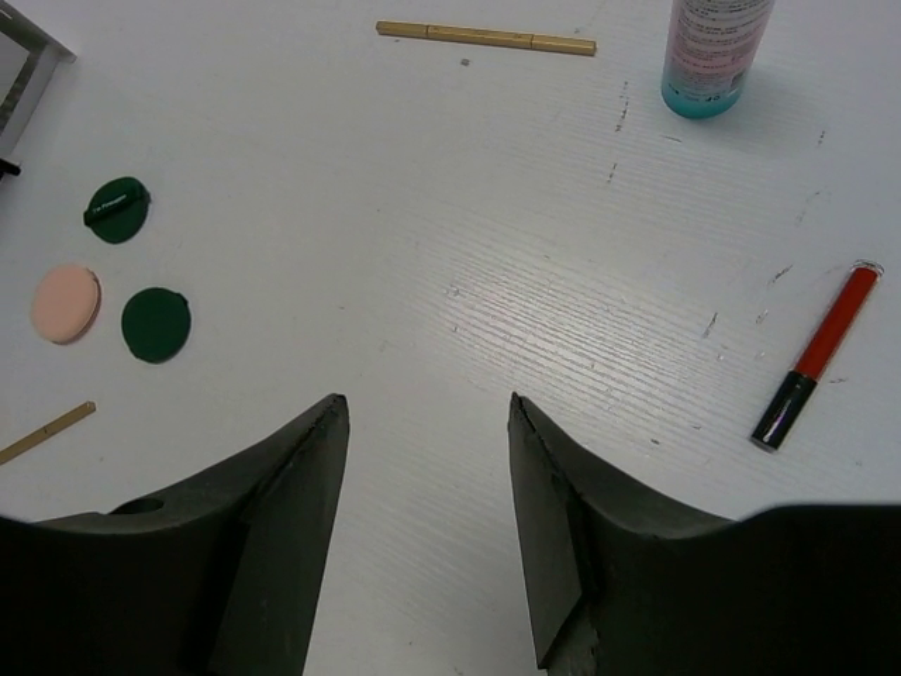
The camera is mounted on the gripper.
[INFO] left/right shift for the wooden stick at (x=89, y=407): left 25 centimeters
